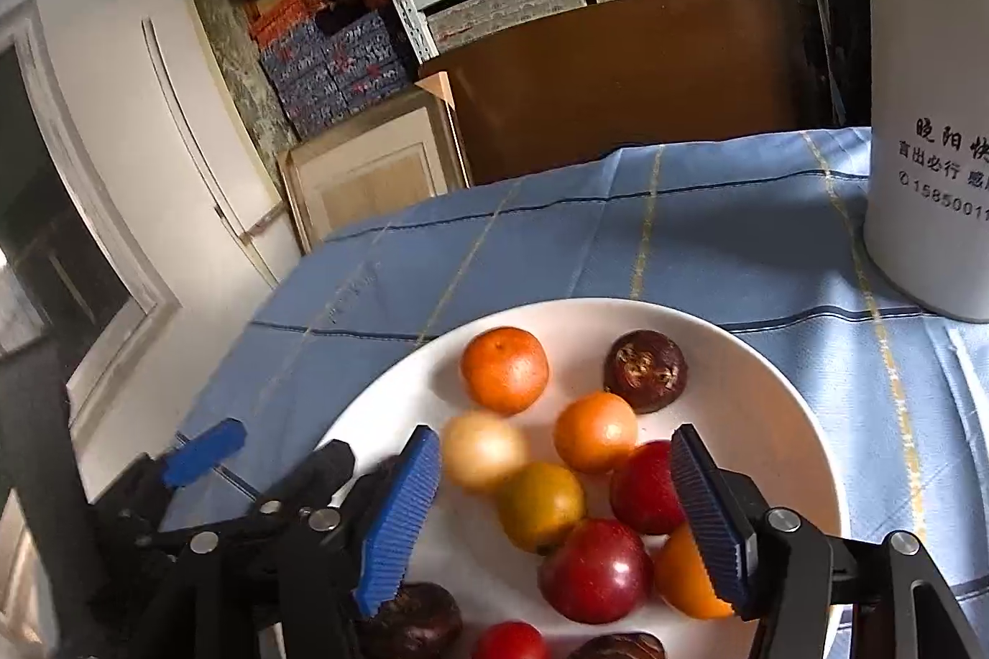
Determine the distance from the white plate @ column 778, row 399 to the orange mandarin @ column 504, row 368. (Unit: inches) 5 in
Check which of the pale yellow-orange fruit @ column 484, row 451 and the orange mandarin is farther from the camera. the orange mandarin
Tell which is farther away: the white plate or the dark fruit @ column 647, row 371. the dark fruit
